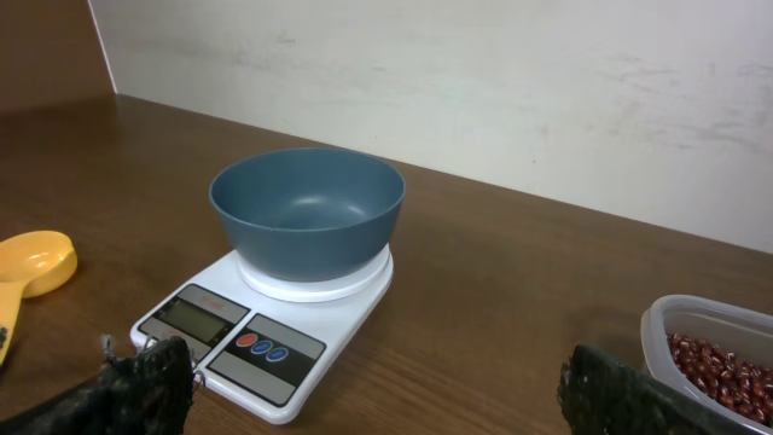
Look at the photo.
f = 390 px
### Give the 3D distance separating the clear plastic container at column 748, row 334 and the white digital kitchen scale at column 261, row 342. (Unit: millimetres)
Close to 350 mm.

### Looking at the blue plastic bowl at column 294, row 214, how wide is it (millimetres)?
Close to 133 mm.

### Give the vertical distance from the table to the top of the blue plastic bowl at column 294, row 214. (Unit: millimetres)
It reaches 105 mm.

